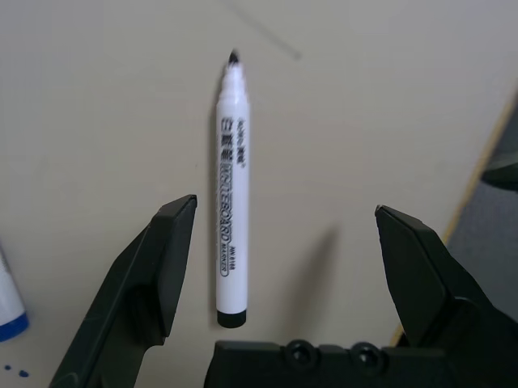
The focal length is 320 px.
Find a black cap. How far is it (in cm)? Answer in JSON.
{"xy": [231, 319], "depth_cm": 15.7}
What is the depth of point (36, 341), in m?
0.155
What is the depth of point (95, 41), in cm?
13.3
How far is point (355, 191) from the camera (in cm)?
15.6
